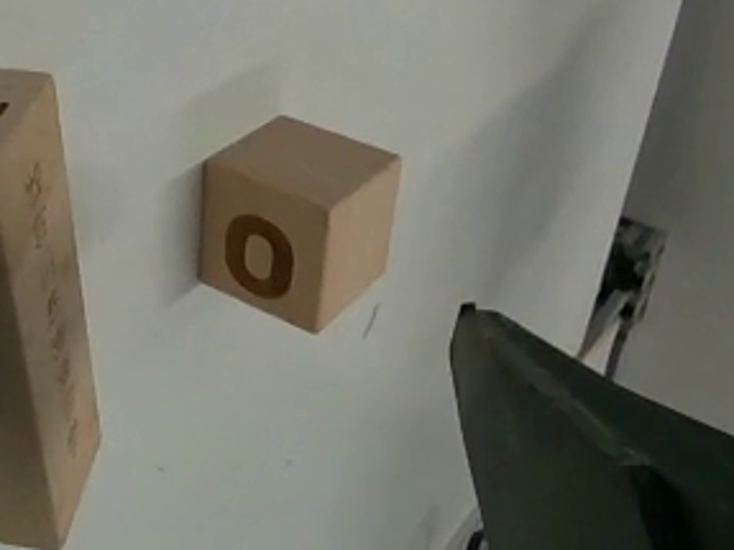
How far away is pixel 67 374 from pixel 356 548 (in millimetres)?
269

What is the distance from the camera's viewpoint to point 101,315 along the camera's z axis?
18.4cm

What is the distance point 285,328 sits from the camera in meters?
0.261

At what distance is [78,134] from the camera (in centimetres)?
15.8

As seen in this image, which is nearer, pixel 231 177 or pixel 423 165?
pixel 231 177

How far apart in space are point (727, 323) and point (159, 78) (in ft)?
2.669

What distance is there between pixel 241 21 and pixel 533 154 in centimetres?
24.6

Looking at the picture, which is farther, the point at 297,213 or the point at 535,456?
the point at 297,213

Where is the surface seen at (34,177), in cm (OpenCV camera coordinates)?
(-4.3, -1.3, 12.6)

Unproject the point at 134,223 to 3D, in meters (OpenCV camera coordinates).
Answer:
(-0.043, -0.009, 0.182)

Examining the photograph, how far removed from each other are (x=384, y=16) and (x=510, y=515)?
0.161 m

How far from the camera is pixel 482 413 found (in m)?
0.127

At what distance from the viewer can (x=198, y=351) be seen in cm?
22.3

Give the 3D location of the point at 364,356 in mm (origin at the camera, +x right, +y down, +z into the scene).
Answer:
(-2, 26, 325)

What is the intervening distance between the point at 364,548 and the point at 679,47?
0.559 m

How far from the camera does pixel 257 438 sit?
0.891 feet

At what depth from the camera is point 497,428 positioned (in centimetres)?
11.9

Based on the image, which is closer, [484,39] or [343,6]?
[343,6]

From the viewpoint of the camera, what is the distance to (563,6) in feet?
1.240

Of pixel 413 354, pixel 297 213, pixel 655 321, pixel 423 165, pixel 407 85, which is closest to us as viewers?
pixel 297 213

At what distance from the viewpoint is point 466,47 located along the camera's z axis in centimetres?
30.3

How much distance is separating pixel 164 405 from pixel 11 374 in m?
0.087

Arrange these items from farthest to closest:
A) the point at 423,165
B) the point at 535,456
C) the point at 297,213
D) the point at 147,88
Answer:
1. the point at 423,165
2. the point at 297,213
3. the point at 147,88
4. the point at 535,456
